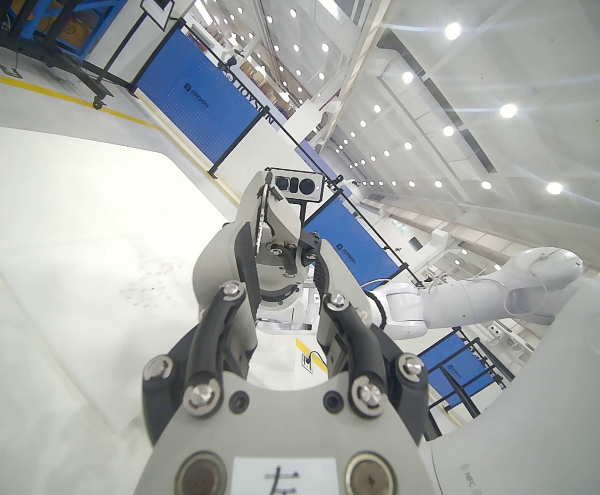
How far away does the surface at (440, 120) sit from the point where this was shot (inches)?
236.4 in.

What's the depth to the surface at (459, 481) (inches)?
10.0 in.

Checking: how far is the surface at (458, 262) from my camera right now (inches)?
260.9 in.

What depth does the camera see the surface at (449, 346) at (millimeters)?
3698 mm.

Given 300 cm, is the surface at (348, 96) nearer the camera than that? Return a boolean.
False

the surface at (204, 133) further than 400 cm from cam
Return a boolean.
False

